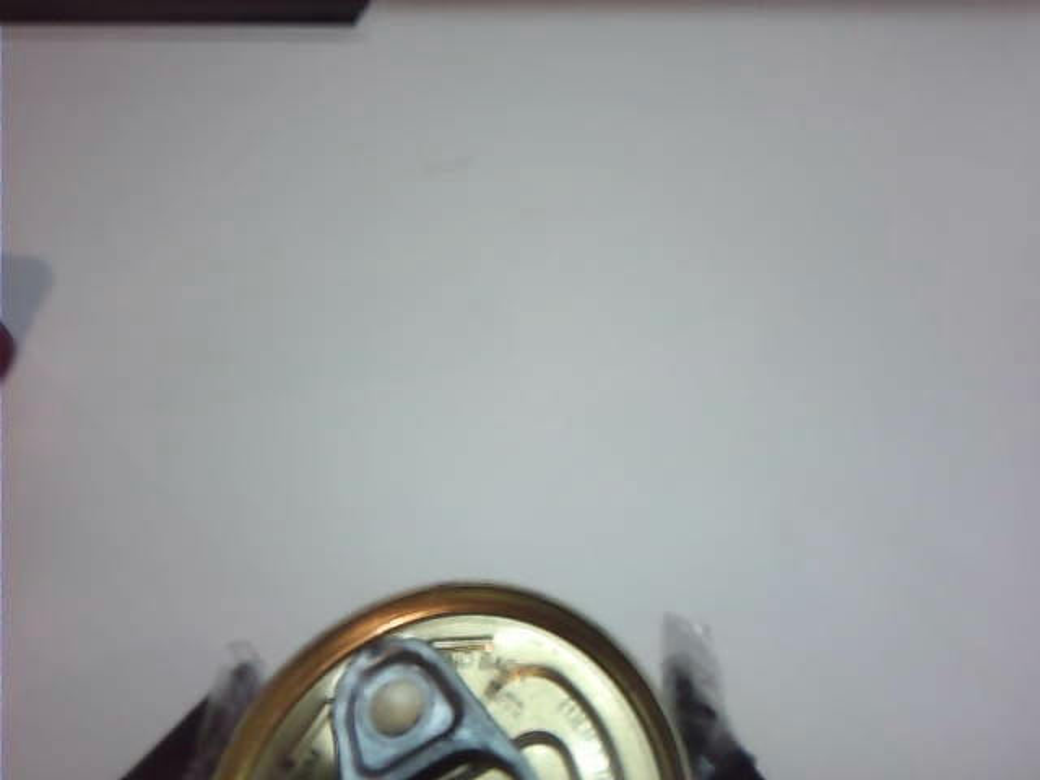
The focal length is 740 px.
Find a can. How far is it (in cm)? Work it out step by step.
Position in the image: (496, 650)
Opposite edges: (270, 681), (645, 681)
Size in the image = 645 − 270 = 375 px
Actual size ≈ 4.6 cm
Distance = focal length × actual size ÷ size in the image = 740 × 4.6 ÷ 375 = 9.1 cm
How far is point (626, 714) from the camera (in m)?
0.09
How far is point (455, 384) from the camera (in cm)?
24.5
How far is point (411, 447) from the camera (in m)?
0.23
